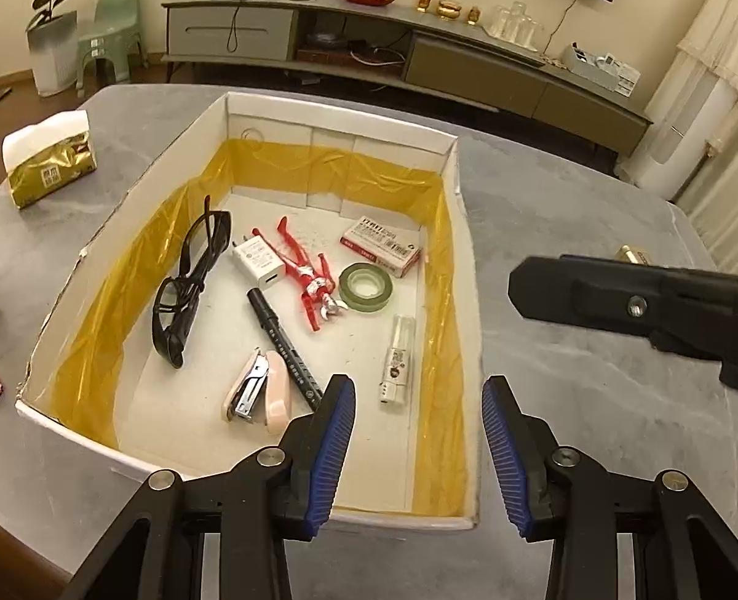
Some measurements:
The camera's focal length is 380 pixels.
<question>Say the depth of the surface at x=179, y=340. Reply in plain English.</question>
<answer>Around 25.4cm.</answer>
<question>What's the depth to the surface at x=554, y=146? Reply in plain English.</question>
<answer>Roughly 155.8cm from the viewpoint.</answer>
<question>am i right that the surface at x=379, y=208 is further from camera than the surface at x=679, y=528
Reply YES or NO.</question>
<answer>YES</answer>
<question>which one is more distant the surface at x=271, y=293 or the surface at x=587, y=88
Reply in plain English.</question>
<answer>The surface at x=587, y=88 is farther.</answer>
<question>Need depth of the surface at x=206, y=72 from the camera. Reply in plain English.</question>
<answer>Approximately 155.2cm.</answer>
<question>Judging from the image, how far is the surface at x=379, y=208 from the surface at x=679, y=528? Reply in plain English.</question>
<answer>~36.9cm</answer>
